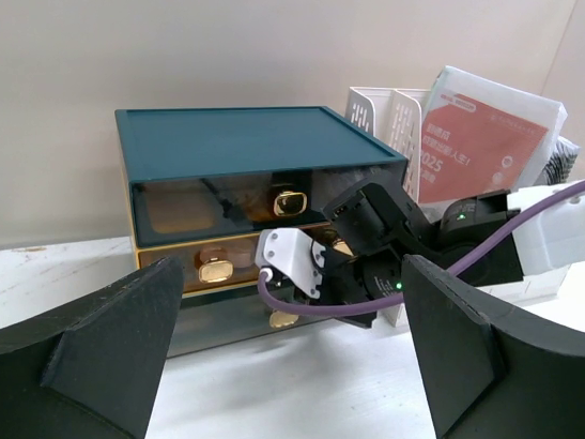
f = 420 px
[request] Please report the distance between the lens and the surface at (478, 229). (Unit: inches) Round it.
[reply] The surface at (478, 229) sits about 13 in away.
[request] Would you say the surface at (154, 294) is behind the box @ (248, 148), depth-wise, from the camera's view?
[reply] no
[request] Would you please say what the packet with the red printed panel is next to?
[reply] It is next to the white plastic holders with slotted sides.
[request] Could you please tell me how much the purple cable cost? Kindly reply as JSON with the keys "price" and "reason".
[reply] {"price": null, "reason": "The photo does not show what the cable cost."}
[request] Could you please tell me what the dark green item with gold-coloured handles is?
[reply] It is a small chest of drawers.
